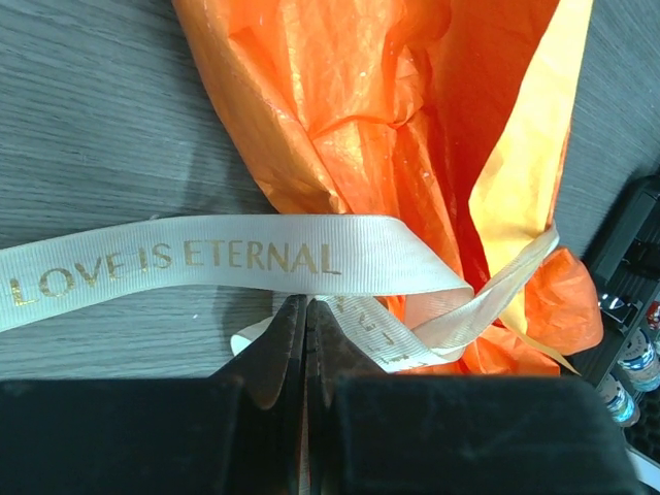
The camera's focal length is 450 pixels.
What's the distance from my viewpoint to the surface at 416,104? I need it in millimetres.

about 163 mm

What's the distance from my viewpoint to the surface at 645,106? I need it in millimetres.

about 391 mm

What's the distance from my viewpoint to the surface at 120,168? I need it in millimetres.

about 137 mm

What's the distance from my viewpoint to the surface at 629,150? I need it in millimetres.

about 405 mm

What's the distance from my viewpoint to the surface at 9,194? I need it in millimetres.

about 121 mm

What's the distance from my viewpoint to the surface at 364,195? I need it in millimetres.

about 160 mm

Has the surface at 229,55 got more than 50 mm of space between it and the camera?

yes

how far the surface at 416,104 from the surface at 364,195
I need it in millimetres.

about 38 mm

